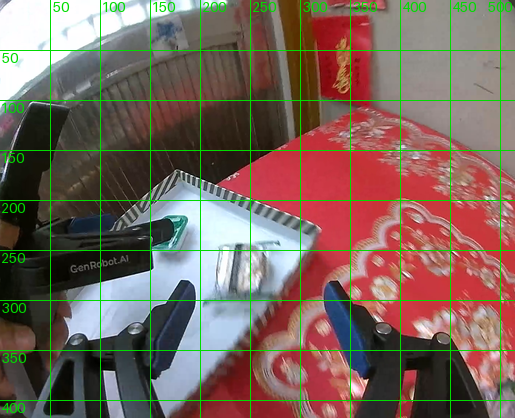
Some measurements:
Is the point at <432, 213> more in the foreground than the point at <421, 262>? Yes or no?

no

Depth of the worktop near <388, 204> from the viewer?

25.1 cm

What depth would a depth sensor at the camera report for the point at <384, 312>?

16.1 cm

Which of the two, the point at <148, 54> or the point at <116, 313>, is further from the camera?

the point at <148, 54>

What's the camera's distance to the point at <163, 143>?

44.9 cm

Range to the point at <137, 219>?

27.9 cm

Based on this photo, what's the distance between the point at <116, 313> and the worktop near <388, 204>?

35.5 cm

